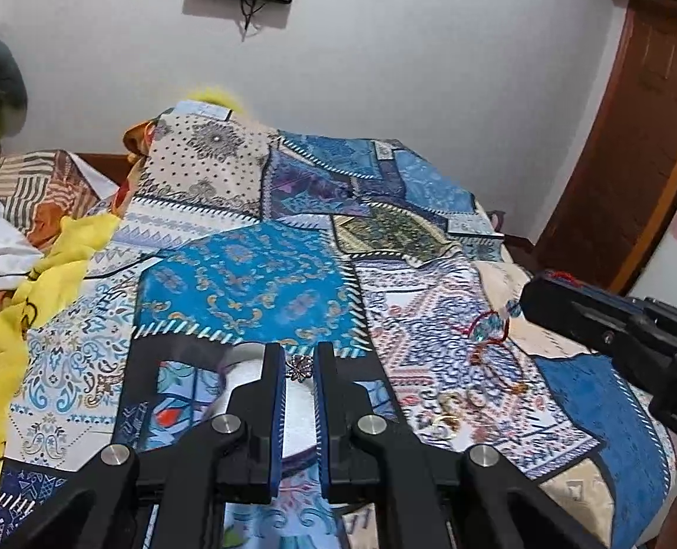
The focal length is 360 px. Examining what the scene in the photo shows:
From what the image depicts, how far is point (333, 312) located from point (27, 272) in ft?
1.730

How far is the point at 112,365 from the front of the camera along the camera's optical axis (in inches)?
9.94

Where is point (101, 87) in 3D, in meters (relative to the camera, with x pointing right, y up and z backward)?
(-0.952, 0.769, -1.103)

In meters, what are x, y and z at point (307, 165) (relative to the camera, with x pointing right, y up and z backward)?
(-0.064, 0.231, -0.744)

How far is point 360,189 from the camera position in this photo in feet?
2.582

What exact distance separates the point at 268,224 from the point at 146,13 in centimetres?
122.9

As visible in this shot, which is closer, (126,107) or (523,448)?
(523,448)

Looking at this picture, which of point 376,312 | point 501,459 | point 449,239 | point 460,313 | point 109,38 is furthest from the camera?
point 109,38

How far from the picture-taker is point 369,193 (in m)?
0.778

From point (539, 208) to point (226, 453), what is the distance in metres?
2.560

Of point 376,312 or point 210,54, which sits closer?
point 376,312

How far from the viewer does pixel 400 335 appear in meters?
0.359

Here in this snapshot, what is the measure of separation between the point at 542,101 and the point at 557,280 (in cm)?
211.7

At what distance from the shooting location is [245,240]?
0.427 m

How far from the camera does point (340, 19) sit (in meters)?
1.211

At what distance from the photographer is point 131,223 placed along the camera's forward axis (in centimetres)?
49.8

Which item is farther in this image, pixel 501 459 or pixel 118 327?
pixel 118 327

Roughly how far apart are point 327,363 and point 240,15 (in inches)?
58.21

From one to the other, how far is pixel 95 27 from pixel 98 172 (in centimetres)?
78.5

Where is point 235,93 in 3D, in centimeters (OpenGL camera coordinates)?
(-41.0, 74.6, -131.1)

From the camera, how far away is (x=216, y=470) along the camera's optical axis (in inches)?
2.62

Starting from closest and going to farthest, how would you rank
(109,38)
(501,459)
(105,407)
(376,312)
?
(501,459) < (105,407) < (376,312) < (109,38)

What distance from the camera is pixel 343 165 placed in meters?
0.845
